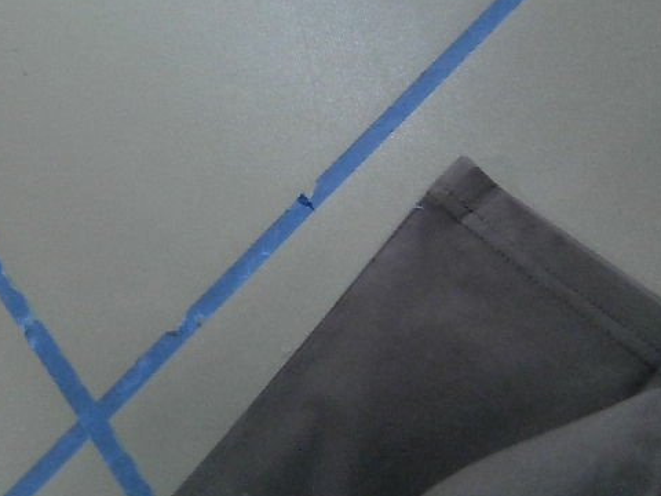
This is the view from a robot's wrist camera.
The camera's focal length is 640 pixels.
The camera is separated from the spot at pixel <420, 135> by 27.0 cm.
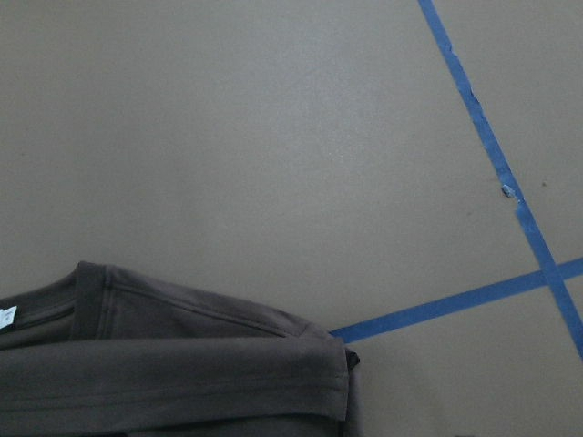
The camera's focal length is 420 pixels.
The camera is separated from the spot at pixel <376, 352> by 25.8 cm.
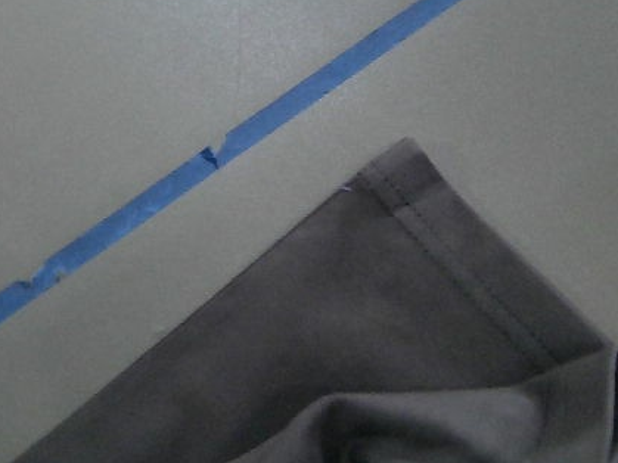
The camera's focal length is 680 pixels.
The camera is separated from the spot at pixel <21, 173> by 25.0 cm.
